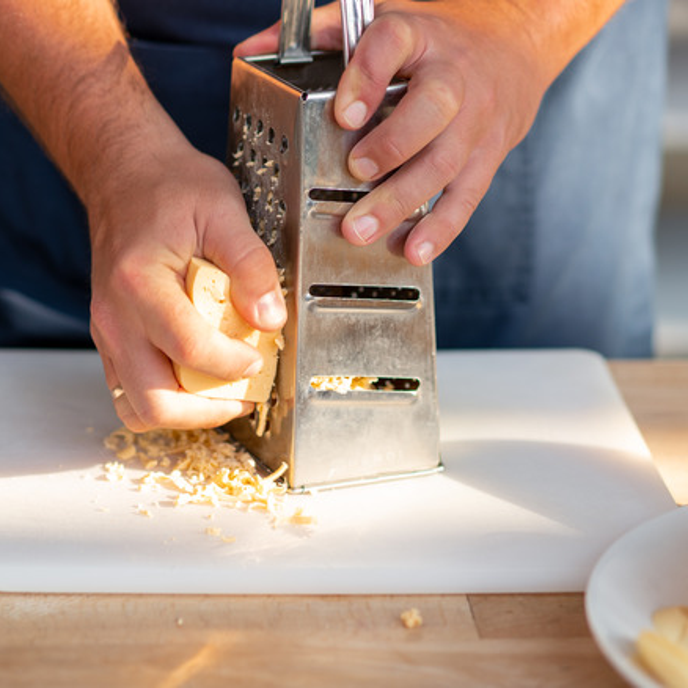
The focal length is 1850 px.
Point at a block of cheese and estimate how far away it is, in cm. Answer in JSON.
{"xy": [233, 327], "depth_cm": 86.4}
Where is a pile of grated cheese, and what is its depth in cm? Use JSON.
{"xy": [200, 470], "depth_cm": 90.5}
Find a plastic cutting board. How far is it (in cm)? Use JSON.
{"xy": [85, 530], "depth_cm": 85.5}
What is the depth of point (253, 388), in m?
0.884
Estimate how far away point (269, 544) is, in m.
0.842
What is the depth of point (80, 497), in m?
0.885
